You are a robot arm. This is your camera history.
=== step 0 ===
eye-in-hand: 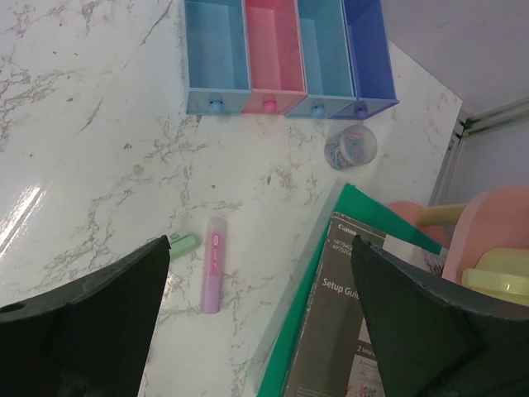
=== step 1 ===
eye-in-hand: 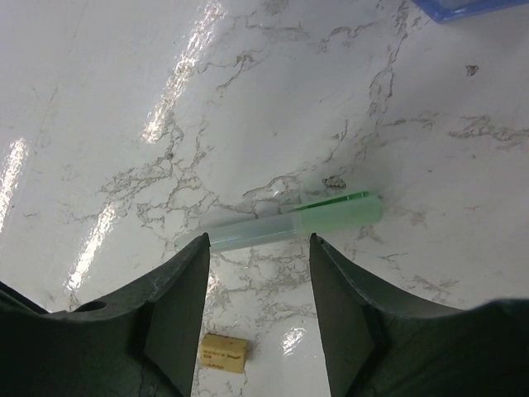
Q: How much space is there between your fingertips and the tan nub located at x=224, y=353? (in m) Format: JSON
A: {"estimate_m": 0.121}
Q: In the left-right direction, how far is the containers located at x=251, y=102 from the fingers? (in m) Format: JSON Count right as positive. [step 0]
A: {"right_m": -0.011}
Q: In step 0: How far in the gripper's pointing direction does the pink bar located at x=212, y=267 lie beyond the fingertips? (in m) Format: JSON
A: {"estimate_m": 0.119}
